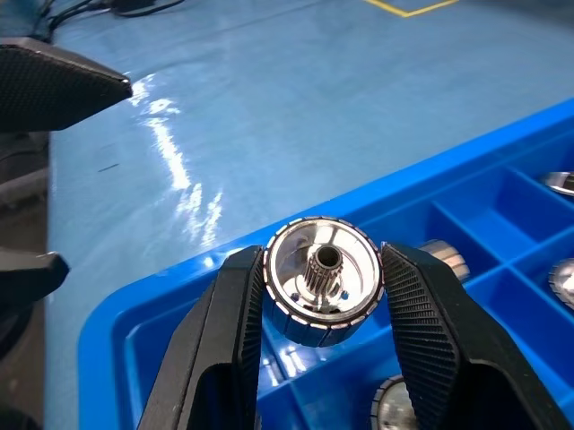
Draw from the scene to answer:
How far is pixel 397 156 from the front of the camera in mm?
296

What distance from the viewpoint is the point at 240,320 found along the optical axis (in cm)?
6.9

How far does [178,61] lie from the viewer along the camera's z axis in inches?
18.73

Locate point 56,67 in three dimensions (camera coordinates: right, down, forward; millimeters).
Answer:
(-66, -43, 103)

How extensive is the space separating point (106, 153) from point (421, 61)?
1.180 feet

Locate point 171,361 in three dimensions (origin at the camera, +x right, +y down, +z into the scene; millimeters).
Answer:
(-19, 26, 62)

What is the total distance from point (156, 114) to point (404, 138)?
0.264 m

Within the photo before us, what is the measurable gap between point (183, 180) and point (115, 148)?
103mm

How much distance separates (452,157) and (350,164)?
0.118 m

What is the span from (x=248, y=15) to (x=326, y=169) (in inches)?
15.88

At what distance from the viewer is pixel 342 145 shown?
1.033 feet

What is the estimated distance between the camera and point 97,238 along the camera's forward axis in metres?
0.270

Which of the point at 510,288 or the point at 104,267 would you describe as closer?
the point at 510,288

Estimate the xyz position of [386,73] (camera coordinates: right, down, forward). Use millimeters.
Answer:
(118, -159, 397)

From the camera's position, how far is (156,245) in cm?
25.8

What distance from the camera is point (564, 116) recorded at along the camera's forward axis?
200 mm

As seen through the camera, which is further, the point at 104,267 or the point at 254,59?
the point at 254,59

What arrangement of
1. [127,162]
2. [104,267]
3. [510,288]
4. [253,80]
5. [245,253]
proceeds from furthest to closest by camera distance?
1. [253,80]
2. [127,162]
3. [104,267]
4. [510,288]
5. [245,253]

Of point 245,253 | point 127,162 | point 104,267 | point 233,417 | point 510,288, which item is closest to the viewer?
point 233,417

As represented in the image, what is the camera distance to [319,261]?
0.311ft

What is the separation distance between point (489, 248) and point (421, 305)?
0.390 ft

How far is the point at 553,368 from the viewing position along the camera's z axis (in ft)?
0.530

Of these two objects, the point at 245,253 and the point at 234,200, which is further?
the point at 234,200
